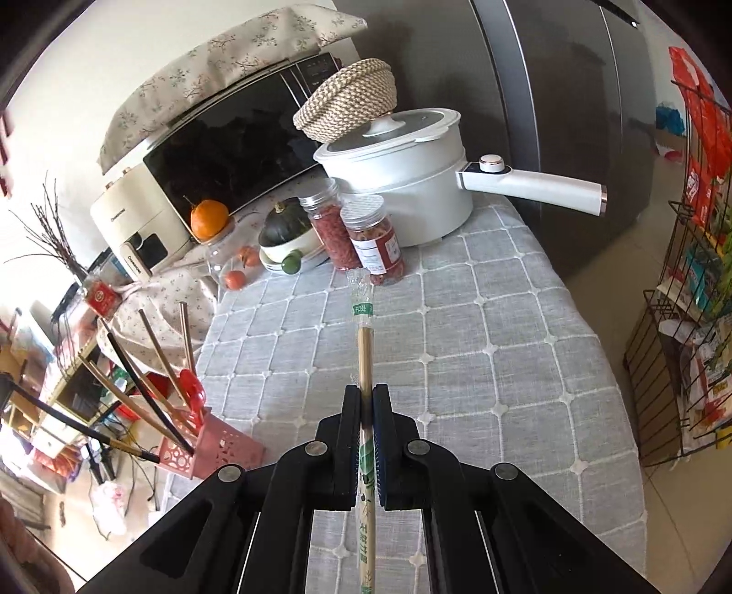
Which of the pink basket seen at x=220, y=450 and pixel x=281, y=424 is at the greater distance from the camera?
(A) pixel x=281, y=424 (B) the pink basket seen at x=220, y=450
(A) pixel x=281, y=424
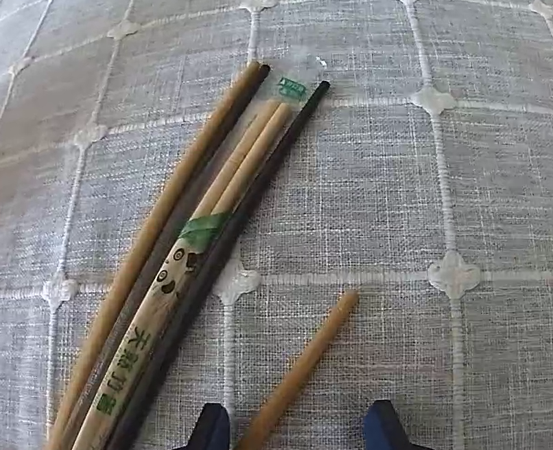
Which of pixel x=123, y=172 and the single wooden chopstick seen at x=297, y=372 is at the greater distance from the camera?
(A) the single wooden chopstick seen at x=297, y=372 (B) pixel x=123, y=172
(B) pixel x=123, y=172
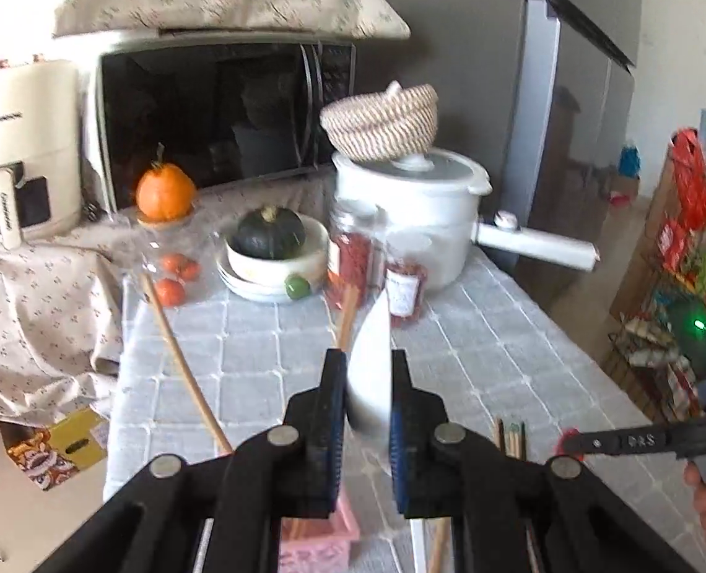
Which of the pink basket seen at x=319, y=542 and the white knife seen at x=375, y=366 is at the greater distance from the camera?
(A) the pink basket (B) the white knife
(A) the pink basket
